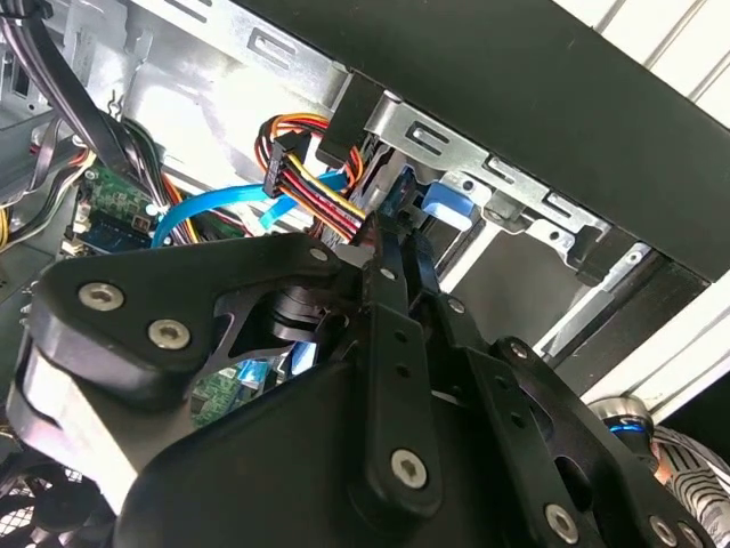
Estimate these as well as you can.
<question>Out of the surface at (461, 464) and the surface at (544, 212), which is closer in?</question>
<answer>the surface at (461, 464)</answer>
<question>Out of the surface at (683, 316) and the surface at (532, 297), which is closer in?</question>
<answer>the surface at (532, 297)</answer>
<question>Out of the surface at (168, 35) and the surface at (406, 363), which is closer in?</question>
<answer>the surface at (406, 363)</answer>
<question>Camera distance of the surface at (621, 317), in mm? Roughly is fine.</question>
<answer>151 millimetres from the camera.</answer>
